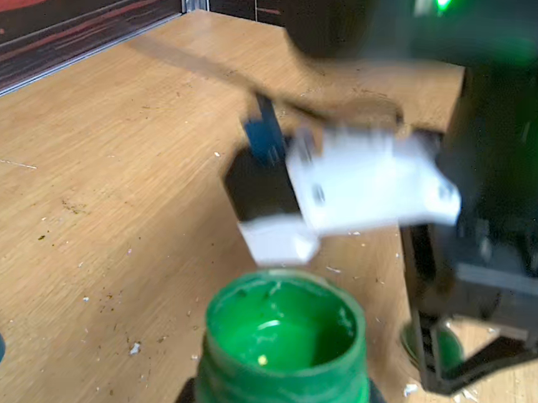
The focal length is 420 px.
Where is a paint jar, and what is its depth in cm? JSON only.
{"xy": [283, 374], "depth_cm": 6.1}
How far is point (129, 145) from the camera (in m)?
0.44
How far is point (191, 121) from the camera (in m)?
0.48
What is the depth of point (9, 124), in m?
0.47
